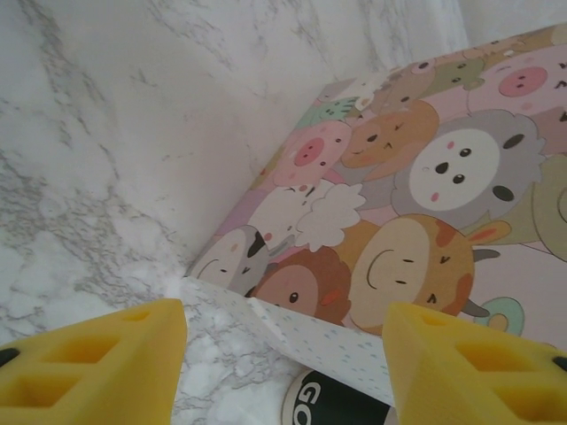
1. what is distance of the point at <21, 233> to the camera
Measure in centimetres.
Approximately 15.4 cm.
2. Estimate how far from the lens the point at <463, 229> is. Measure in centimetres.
Approximately 13.8 cm.
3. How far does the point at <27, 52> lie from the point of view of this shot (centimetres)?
Approximately 15.1 cm.
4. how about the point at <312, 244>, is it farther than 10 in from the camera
No.
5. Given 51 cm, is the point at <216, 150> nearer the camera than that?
Yes.
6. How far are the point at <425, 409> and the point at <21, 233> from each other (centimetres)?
Approximately 17.2 cm.
